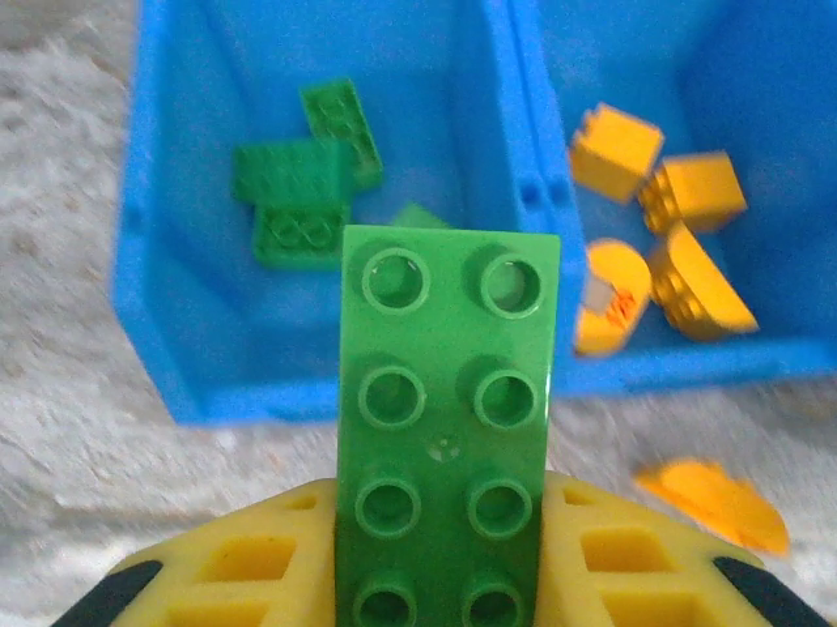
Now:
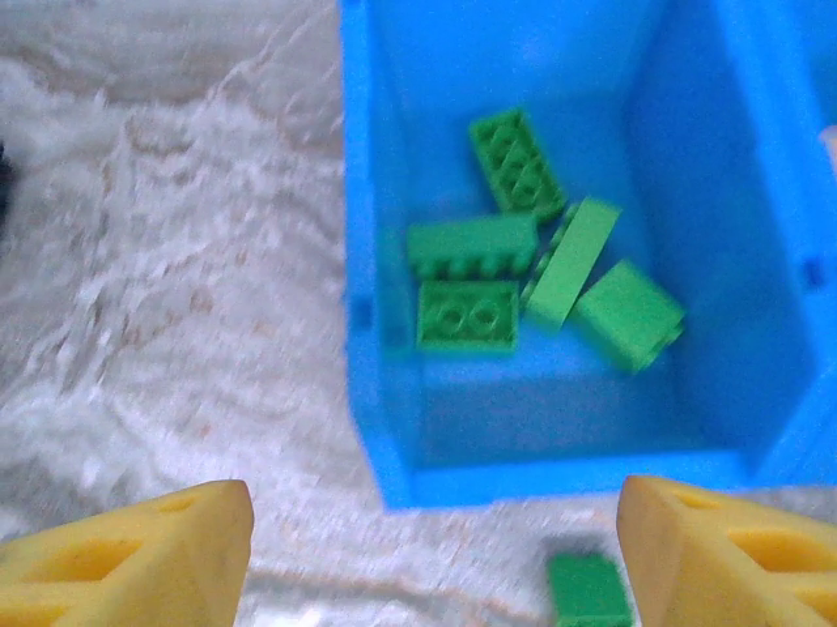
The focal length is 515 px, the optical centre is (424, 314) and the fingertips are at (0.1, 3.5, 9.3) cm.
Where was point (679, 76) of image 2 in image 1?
[468, 46]
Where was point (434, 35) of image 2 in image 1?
out of view
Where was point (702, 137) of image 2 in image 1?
[478, 92]
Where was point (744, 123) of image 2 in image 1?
[492, 69]
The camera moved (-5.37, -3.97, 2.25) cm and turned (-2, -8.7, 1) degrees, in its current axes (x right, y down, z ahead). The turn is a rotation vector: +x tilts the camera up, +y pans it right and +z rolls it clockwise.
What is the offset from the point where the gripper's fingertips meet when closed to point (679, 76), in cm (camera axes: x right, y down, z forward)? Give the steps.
Match in image 1: (468, 46)
Lens distortion: small
Without the rotation = (468, 46) rotated by (2, 8.7, -1) degrees = (545, 14)
Parallax in x = 545 − 679 = -134 px
Pixels from centre = 545 − 424 = 121 px
Depth = (focal length × move right − pixels from centre × move ahead) / parallax = (515 × (-5.37) − 121 × 2.25) / (-134) = (-2765.55 − 272.25) / (-134) = -3037.8 / (-134) = 22.7 cm
Right of the camera ≈ 11.4 cm
Down from the camera ≈ -10.6 cm
From the fingertips = (right, down, depth) − fingertips = (11.4, -10.6, 22.7) − (0.1, 3.5, 9.3) = (11.3, -14.1, 13.4) cm
Would closing now pinch that exact spot? no
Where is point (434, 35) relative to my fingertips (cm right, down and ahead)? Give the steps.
Match in image 1: out of view, so can't triangulate
Depth ≈ 27.0 cm
Right of the camera ≈ 0.5 cm
Down from the camera ≈ -14.8 cm
From the fingertips = (right, down, depth) − fingertips = (0.5, -14.8, 27.0) − (0.1, 3.5, 9.3) = (0.4, -18.3, 17.7) cm
Would closing now pinch that exact spot? no
